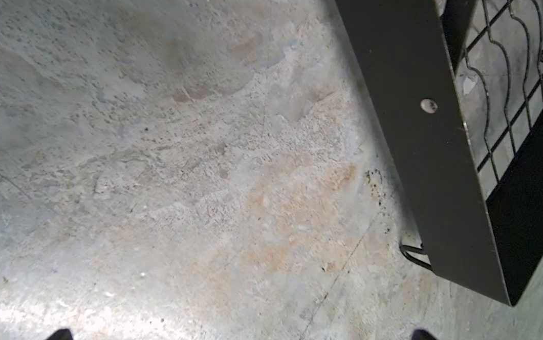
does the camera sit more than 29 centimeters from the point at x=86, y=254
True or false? false
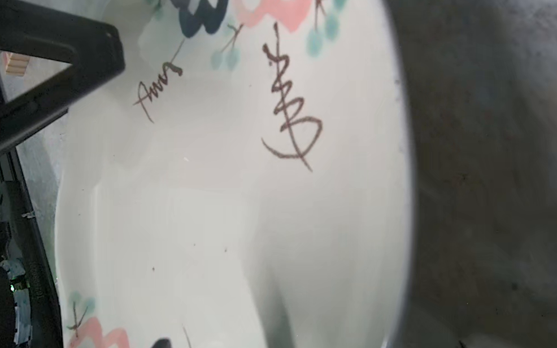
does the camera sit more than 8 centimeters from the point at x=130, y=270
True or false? true
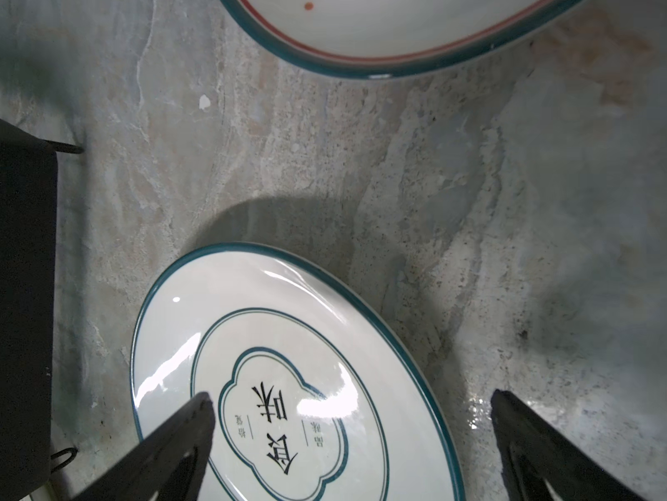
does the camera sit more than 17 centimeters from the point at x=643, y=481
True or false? false
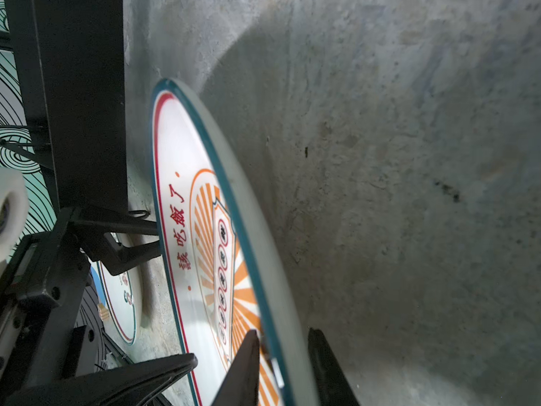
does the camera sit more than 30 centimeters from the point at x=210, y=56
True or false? false
